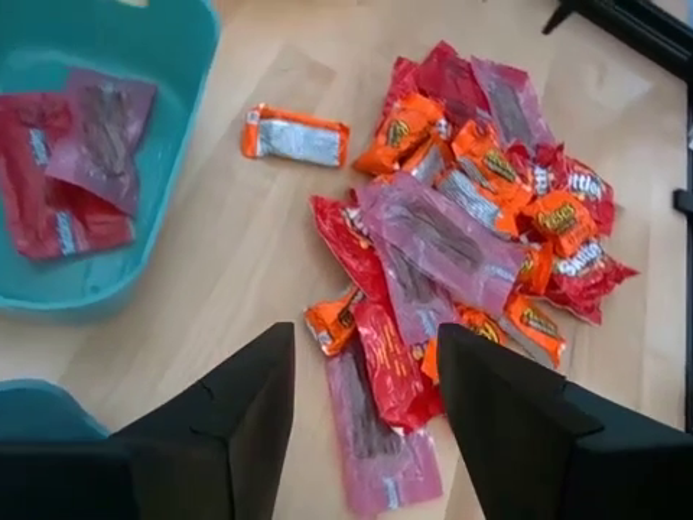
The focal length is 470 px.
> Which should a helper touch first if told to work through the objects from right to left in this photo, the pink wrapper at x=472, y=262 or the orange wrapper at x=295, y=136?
The pink wrapper
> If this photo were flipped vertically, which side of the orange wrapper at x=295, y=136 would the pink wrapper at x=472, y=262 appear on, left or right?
Right
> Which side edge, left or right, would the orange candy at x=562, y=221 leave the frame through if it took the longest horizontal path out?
Left
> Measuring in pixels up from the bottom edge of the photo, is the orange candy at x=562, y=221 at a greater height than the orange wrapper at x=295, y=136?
No
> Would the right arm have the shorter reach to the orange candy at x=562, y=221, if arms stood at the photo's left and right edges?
Yes
